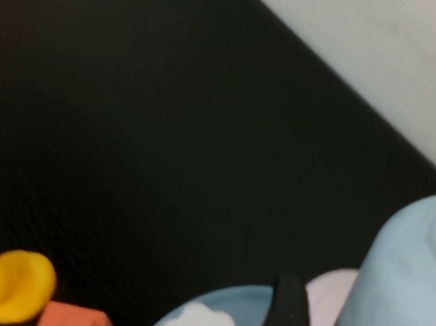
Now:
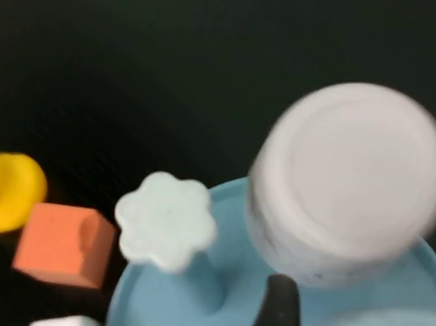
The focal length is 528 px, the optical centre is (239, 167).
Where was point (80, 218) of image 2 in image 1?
[90, 320]
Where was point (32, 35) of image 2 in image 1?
[51, 137]
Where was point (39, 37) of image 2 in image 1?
[59, 140]
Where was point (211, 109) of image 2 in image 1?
[210, 223]
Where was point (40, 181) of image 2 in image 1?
[51, 279]
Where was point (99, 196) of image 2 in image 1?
[102, 296]
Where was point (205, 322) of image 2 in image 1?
out of view
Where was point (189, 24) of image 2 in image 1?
[194, 145]
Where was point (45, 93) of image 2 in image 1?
[59, 192]
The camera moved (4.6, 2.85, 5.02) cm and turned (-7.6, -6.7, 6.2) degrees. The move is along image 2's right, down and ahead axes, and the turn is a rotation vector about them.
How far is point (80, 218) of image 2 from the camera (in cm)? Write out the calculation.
Match in image 1: (90, 320)
Lens distortion: small
Without the rotation = (90, 320) rotated by (7.6, 6.7, -6.2) degrees = (171, 255)
Disparity in x = 171 - 80 = 91 px
Pixels from centre = 171 - 239 = -68 px
Depth = (focal length * move right - pixels from centre * move ahead) / disparity = (528 * 4.6 - (-68) * 5.02) / 91 = (2428.8 - (-341.36)) / 91 = 2770.16 / 91 = 30.4 cm
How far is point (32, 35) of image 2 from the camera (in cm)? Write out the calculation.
Match in image 1: (51, 137)
Lens distortion: small
Without the rotation = (51, 137) rotated by (7.6, 6.7, -6.2) degrees = (110, 85)
Disparity in x = 110 - 32 = 78 px
Pixels from centre = 110 - 239 = -129 px
Depth = (focal length * move right - pixels from centre * move ahead) / disparity = (528 * 4.6 - (-129) * 5.02) / 78 = (2428.8 - (-647.58)) / 78 = 3076.38 / 78 = 39.4 cm
